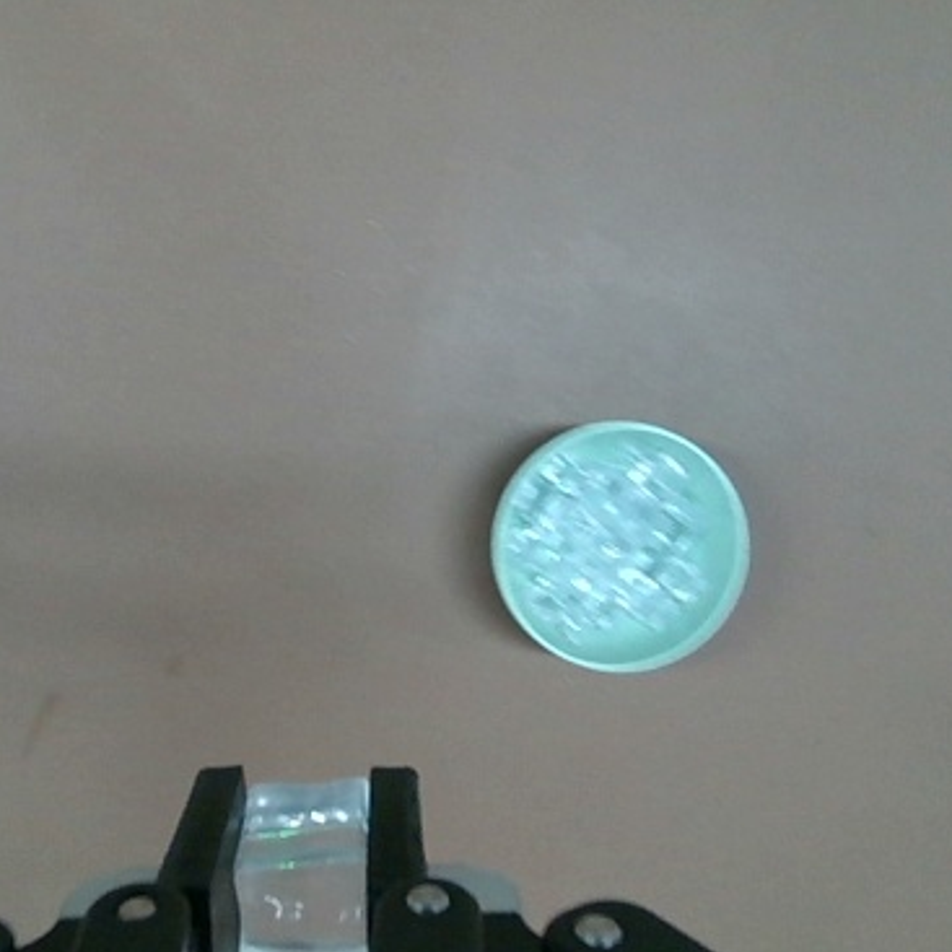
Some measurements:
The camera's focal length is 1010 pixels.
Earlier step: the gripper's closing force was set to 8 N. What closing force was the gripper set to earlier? The closing force was set to 8 N.
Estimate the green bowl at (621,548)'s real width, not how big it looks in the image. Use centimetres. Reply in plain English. About 13.9 cm across.
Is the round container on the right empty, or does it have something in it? It has something in it, a pile of clear, shiny pieces.
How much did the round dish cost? I can't tell the dish's price from the photo.
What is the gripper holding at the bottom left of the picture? It is holding a clear, see-through object with shiny highlights.
